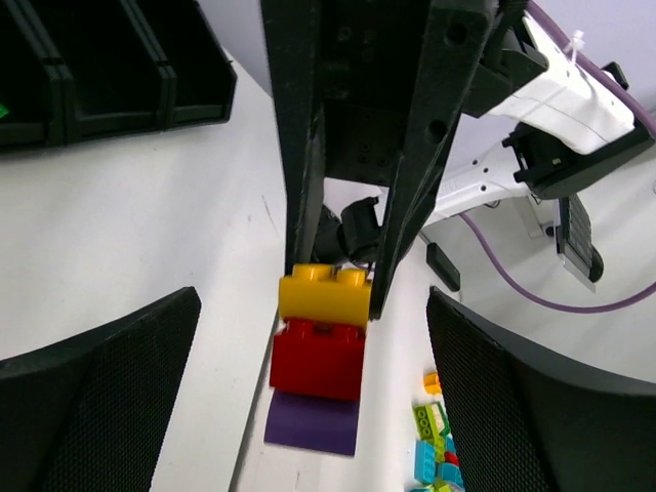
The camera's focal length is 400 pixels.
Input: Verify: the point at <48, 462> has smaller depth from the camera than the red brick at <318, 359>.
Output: Yes
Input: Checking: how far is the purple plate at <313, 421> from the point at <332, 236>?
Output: 50.3cm
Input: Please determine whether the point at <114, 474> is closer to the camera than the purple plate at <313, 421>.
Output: Yes
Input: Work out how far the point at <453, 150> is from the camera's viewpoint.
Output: 82.0cm
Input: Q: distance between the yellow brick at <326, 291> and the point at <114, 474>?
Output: 7.8cm
